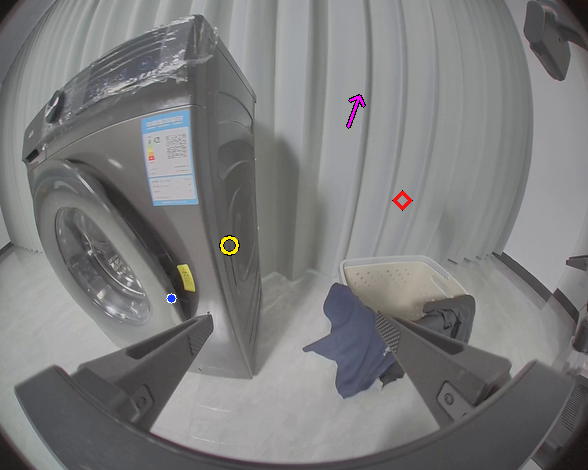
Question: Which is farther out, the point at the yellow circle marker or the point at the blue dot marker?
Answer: Between the point at the yellow circle marker and the point at the blue dot marker, the one lying at greater depth is the point at the yellow circle marker.

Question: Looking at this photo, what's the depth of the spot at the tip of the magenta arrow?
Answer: Looking through the camera, the spot at the tip of the magenta arrow is about 544mm away.

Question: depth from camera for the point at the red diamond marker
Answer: The depth of the point at the red diamond marker is 812mm.

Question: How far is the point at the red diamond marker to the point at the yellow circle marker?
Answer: In the real scene, the point at the red diamond marker and the point at the yellow circle marker are separated by 874mm, point to point.

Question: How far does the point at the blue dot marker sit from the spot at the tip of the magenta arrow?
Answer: Measured in 3D, the distance from the spot at the tip of the magenta arrow to the point at the blue dot marker is 834mm.

